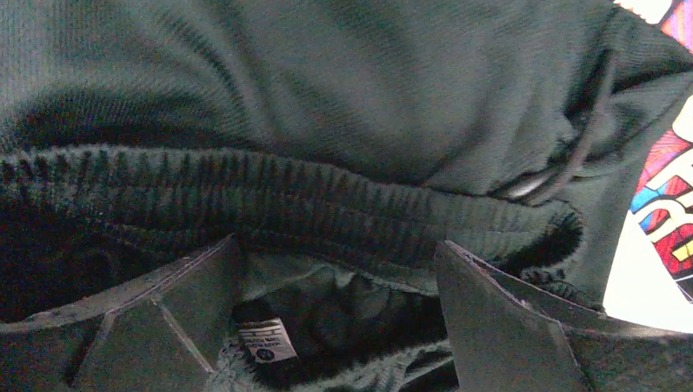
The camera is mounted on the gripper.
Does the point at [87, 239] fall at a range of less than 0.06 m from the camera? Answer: No
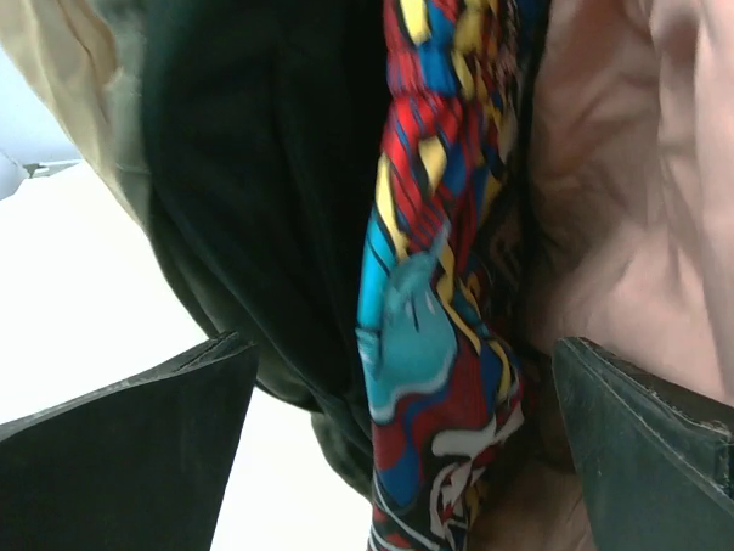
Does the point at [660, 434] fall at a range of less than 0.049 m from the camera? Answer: No
